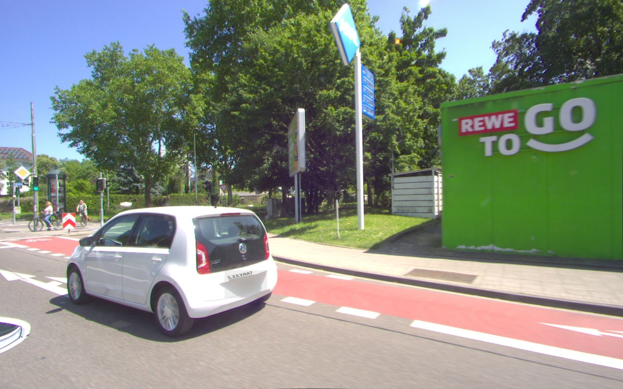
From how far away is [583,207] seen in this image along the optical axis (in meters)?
6.97

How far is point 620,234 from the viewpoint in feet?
21.8

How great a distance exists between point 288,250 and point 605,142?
25.9 ft

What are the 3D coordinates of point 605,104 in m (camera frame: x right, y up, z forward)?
(6.22, 1.96, 6.75)

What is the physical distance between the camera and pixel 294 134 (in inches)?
652

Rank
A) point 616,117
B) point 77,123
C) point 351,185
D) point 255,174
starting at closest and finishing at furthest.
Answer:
point 616,117
point 255,174
point 351,185
point 77,123

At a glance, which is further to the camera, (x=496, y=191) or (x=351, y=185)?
(x=351, y=185)

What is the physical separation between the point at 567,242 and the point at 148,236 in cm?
839

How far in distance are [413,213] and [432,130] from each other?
11.0m

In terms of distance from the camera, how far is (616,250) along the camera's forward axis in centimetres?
667

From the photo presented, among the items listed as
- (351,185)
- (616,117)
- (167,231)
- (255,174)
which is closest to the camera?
(167,231)

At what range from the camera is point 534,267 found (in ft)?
21.7

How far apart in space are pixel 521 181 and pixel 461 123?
1940 mm

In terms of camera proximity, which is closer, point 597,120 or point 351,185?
point 597,120

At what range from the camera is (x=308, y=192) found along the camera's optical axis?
27328mm

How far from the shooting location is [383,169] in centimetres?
2232

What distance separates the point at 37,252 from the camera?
33.8 ft

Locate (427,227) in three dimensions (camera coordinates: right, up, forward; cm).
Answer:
(489, -109, 1345)

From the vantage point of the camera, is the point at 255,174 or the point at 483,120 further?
the point at 255,174

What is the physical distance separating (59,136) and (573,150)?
150ft

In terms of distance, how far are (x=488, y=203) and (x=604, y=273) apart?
2.55 meters

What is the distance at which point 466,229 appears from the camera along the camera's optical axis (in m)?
8.22

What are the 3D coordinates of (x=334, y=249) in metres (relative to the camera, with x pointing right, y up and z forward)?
(0.66, -1.40, 9.53)
